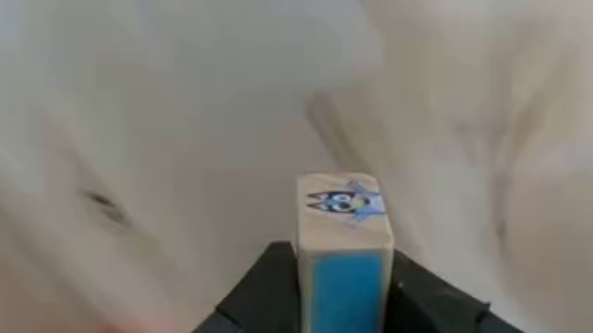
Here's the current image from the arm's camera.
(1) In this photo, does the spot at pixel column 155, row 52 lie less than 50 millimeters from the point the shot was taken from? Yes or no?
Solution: no
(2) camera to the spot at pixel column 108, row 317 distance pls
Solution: The distance between the lens and the spot at pixel column 108, row 317 is 143 millimeters.
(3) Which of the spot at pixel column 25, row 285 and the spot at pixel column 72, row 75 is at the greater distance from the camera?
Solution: Of the spot at pixel column 25, row 285 and the spot at pixel column 72, row 75, the one with the larger depth is the spot at pixel column 25, row 285.
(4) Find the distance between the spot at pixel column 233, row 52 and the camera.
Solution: The scene depth at the spot at pixel column 233, row 52 is 112 millimeters.
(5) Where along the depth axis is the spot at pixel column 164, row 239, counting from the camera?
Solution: The image puts the spot at pixel column 164, row 239 at a depth of 132 millimeters.
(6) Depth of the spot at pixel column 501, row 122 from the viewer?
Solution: The scene depth at the spot at pixel column 501, row 122 is 117 millimeters.
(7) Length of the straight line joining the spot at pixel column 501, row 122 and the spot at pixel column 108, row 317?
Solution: The real-world distance between the spot at pixel column 501, row 122 and the spot at pixel column 108, row 317 is approximately 113 millimeters.
